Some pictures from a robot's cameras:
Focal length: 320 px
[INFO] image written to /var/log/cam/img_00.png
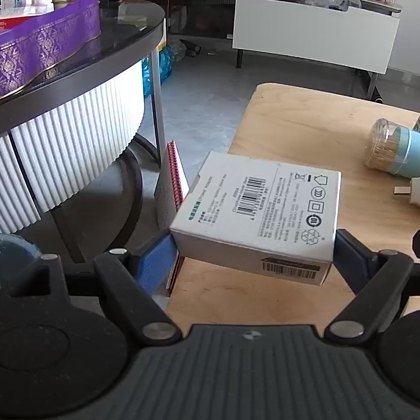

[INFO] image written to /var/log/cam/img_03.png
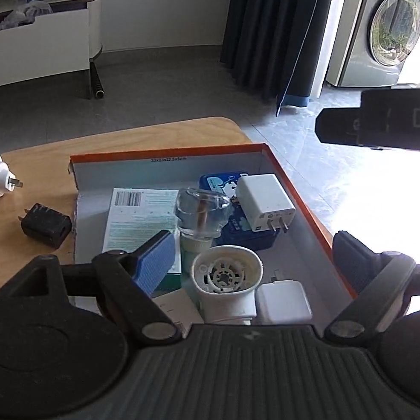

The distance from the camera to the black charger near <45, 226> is 251 millimetres.
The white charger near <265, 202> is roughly 42 millimetres across.
